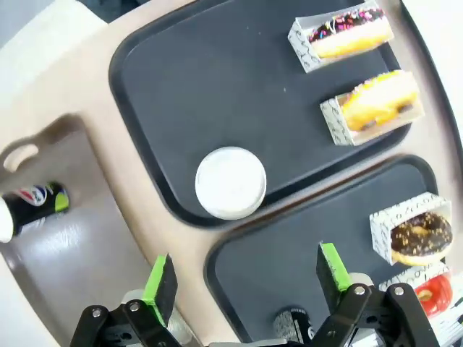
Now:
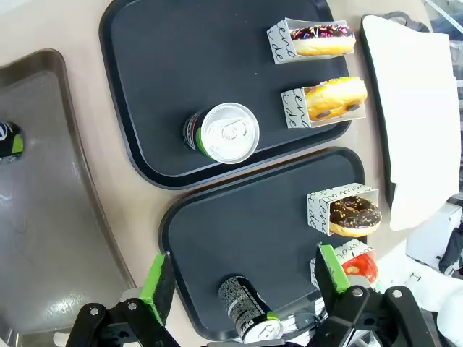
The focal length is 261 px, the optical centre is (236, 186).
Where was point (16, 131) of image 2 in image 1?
[57, 191]
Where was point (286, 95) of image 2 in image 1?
[324, 107]
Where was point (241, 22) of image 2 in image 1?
[255, 33]
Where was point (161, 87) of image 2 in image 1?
[184, 126]
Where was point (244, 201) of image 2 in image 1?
[295, 233]
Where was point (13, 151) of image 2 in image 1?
[56, 209]
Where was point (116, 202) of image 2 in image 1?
[162, 246]
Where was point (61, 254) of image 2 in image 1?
[119, 293]
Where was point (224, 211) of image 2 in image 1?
[274, 246]
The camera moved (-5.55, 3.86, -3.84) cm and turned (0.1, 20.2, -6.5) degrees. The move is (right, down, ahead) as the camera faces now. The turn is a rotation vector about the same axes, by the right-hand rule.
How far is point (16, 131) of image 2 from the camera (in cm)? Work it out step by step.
Same point in image 1: (57, 191)
Lens distortion: too large to triangulate
Estimated depth ≈ 22.5 cm
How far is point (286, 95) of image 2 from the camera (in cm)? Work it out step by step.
Same point in image 1: (324, 107)
Lens distortion: too large to triangulate
Estimated depth ≈ 31.1 cm
